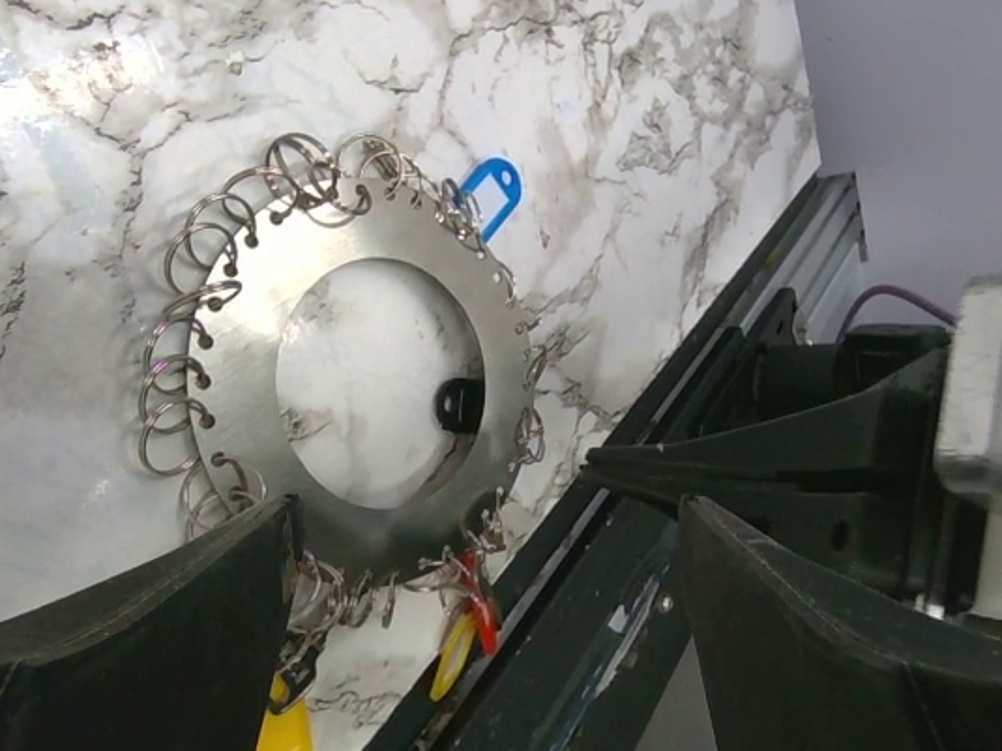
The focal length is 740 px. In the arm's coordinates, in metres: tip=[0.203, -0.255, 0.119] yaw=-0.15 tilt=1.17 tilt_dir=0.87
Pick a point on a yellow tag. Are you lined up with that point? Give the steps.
Yellow tag: pixel (457, 648)
Spot straight below the gripper: (218, 488)
Gap right in the image ≈ 0.106 m
Gap up in the image ≈ -0.071 m
Image right, in the arm's axes = (cos(yaw), sin(yaw)) = (cos(-0.15), sin(-0.15)) = (0.989, -0.149)
Image up, in the arm's axes = (-sin(yaw), cos(yaw)) = (0.149, 0.989)
Move = gap right * image right + gap up * image up = 0.106 * (0.989, -0.149) + (-0.071) * (0.149, 0.989) = (0.094, -0.086) m
Goal = tip + move = (0.203, -0.255) + (0.094, -0.086) = (0.297, -0.341) m
Length of the move = sqrt(0.094^2 + (-0.086)^2) = 0.127 m
Lined up (within 0.02 m)? 0.127 >= 0.02, so no
